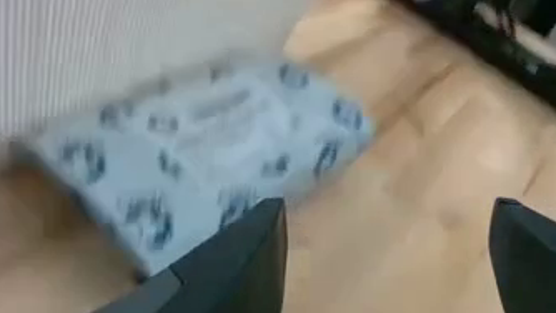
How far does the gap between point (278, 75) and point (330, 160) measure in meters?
0.081

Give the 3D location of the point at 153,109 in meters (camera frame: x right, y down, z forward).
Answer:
(-0.072, -0.029, 0.330)

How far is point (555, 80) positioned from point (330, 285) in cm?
43.0

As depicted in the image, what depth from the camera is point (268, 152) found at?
334mm

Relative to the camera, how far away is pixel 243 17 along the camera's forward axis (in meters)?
0.393

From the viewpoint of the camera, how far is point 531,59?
24.83 inches

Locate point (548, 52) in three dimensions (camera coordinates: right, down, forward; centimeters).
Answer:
(35.5, -13.6, 66.4)

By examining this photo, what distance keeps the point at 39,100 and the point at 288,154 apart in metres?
0.142

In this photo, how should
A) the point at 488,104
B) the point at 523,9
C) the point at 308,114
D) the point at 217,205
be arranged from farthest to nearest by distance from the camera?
the point at 523,9
the point at 488,104
the point at 308,114
the point at 217,205

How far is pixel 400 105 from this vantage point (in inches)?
19.90

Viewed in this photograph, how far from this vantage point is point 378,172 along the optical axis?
42.8 cm

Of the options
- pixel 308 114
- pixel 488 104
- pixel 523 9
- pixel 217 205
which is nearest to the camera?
pixel 217 205

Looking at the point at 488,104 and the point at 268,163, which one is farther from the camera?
the point at 488,104

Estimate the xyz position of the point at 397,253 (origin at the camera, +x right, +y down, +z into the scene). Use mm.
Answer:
(85, 68, 376)

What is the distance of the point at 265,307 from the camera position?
0.091m

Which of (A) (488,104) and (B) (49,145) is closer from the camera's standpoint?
(B) (49,145)

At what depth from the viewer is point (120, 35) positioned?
1.001 ft

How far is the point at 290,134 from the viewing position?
0.351 m

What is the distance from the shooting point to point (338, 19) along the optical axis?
1.902ft

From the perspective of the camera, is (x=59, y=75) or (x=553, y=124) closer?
(x=59, y=75)

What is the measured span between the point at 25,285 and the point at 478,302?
11.08 inches

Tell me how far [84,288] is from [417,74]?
397 mm

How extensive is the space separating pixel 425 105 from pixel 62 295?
367mm
